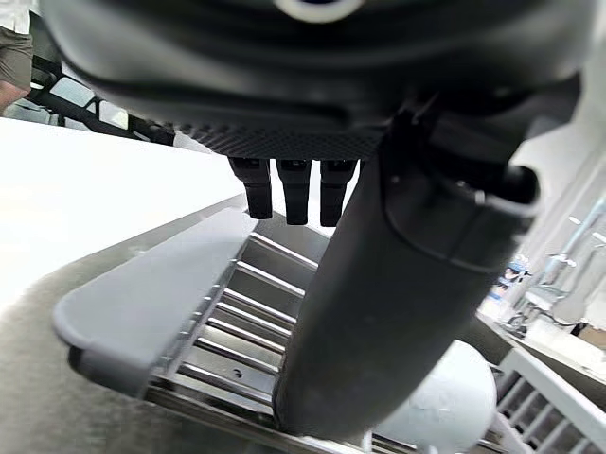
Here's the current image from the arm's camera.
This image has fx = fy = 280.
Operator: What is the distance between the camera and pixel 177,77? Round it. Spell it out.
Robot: Five centimetres
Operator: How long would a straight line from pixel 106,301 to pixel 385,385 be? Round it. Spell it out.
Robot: Eight centimetres
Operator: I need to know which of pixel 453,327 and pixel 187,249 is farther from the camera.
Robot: Pixel 187,249
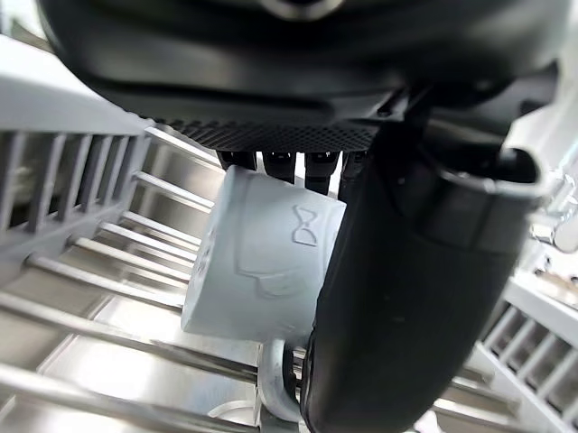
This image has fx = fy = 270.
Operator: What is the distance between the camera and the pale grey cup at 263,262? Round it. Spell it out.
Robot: Nine centimetres
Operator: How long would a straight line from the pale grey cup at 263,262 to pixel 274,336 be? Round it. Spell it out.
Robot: Three centimetres
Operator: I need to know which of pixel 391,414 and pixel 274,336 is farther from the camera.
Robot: Pixel 274,336
